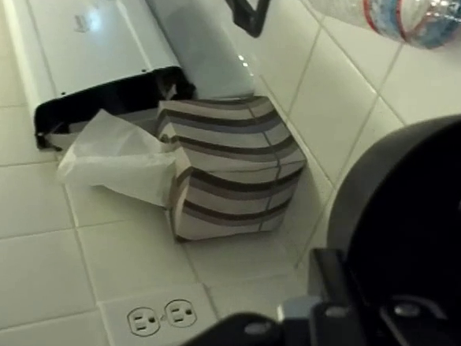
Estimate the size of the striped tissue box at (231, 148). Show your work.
Actual span ~ 14.8 cm
Endpoints: (225, 100), (242, 233)
Apparent span = sqrt((242 - 225)**2 + (233 - 100)**2) = 134 px
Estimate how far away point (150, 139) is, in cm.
62.4
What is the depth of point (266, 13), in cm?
66.2
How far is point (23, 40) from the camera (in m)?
0.697
